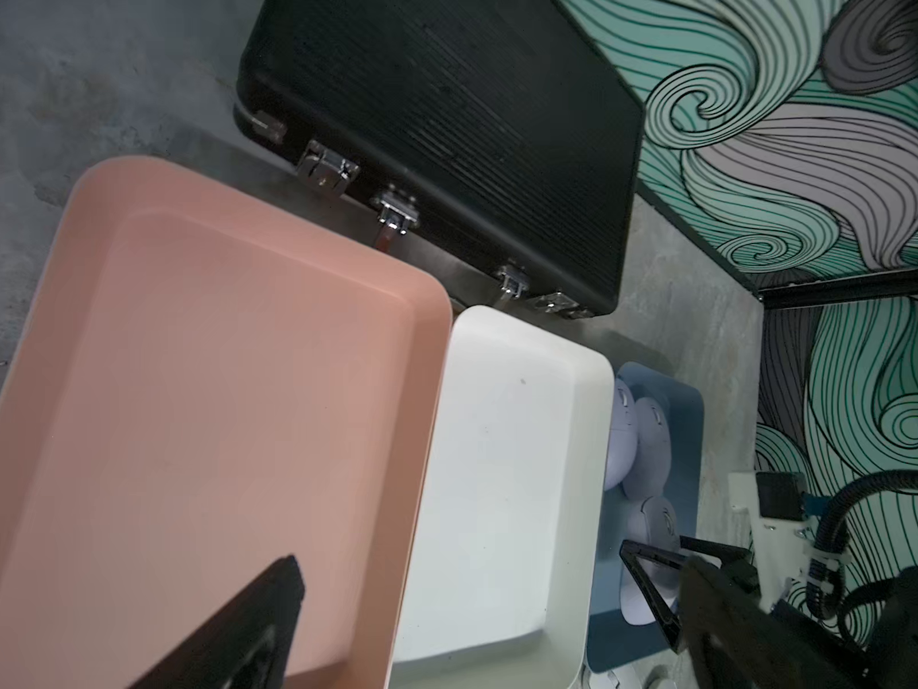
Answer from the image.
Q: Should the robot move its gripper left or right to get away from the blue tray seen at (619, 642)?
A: left
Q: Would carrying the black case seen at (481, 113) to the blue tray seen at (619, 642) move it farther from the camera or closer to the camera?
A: farther
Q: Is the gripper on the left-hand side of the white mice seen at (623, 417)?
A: yep
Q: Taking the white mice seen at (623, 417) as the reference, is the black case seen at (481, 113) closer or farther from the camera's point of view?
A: closer
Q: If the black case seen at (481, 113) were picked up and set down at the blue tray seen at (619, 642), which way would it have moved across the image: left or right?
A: right
